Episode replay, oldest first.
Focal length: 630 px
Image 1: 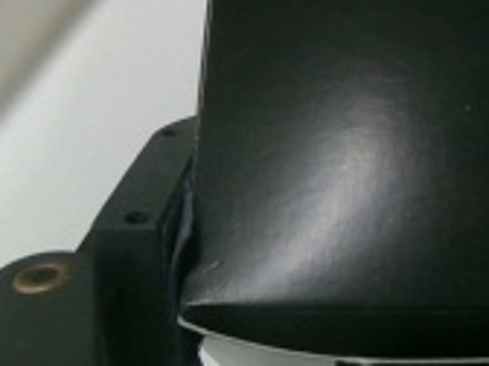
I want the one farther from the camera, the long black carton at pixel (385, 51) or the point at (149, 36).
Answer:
Comparing how far the long black carton at pixel (385, 51) and the point at (149, 36) are from the camera, the farther is the point at (149, 36).
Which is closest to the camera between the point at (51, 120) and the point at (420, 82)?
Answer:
Looking at the point at (51, 120) and the point at (420, 82), the camera sits closer to the point at (420, 82).
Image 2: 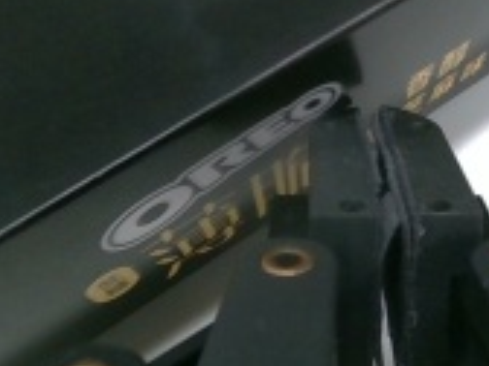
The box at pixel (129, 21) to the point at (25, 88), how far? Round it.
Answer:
As the crow flies, the box at pixel (129, 21) to the point at (25, 88) is 2 cm.
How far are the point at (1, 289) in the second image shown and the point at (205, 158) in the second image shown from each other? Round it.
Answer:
Going straight from the point at (1, 289) in the second image shown to the point at (205, 158) in the second image shown covers 3 cm.
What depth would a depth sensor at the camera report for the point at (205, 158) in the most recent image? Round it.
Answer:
The distance from the camera to the point at (205, 158) in the most recent image is 9 cm.
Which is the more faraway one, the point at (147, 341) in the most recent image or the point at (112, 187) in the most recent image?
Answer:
Of the pair the point at (147, 341) in the most recent image and the point at (112, 187) in the most recent image, the one farther out is the point at (147, 341) in the most recent image.
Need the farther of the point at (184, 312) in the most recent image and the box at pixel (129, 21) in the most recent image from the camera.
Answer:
Between the point at (184, 312) in the most recent image and the box at pixel (129, 21) in the most recent image, the one lying at greater depth is the point at (184, 312) in the most recent image.
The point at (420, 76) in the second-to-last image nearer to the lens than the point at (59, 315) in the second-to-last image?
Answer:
No.
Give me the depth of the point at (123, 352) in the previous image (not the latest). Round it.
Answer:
The point at (123, 352) in the previous image (not the latest) is at a depth of 8 cm.
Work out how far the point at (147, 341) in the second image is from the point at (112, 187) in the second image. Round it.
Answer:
A straight line from the point at (147, 341) in the second image to the point at (112, 187) in the second image would be 4 cm long.
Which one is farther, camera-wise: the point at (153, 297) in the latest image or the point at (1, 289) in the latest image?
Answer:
When the point at (153, 297) in the latest image and the point at (1, 289) in the latest image are compared by camera distance, the farther is the point at (153, 297) in the latest image.
